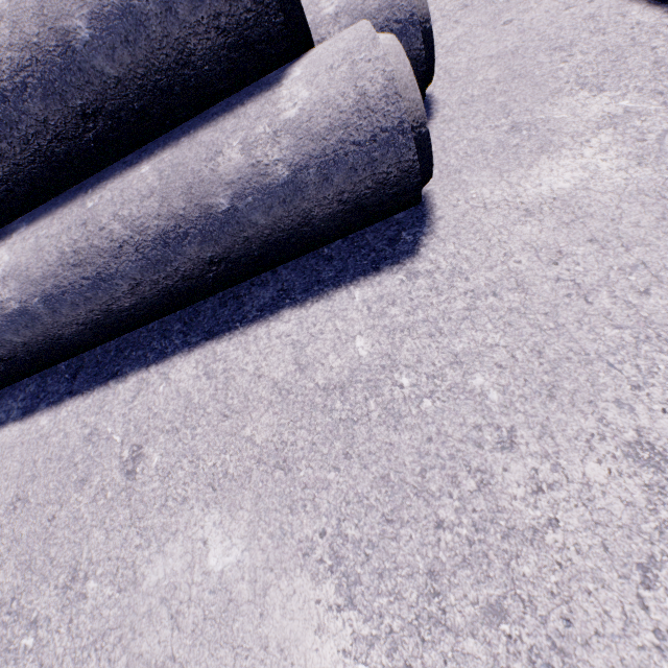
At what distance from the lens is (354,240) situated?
2381 mm

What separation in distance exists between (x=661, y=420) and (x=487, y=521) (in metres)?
0.76

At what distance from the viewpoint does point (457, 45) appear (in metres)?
3.19

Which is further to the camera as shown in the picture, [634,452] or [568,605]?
[634,452]

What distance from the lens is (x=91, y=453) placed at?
2.29 meters

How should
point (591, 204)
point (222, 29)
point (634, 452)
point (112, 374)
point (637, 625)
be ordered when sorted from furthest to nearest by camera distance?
point (112, 374)
point (591, 204)
point (222, 29)
point (634, 452)
point (637, 625)

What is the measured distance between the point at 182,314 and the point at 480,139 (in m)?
2.62

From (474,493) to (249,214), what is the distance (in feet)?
5.93

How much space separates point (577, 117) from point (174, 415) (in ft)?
10.8

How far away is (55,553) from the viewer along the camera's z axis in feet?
6.52

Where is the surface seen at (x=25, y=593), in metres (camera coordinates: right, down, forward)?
(-1.78, 1.50, 1.93)

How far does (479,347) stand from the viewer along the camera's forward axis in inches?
65.8

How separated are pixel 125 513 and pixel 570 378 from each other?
8.05 feet

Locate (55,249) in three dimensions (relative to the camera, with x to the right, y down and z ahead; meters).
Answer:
(-1.73, -0.52, 2.08)

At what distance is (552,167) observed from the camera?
6.75ft

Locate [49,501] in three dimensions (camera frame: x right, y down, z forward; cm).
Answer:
(-188, 111, 221)

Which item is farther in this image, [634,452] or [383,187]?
[383,187]

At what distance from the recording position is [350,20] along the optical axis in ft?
7.68

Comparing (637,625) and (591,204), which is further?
(591,204)

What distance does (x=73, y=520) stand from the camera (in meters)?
2.06

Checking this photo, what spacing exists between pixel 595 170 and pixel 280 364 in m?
2.17

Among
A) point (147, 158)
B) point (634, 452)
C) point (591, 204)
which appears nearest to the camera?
point (634, 452)

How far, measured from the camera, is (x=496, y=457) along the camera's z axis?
1.41 metres
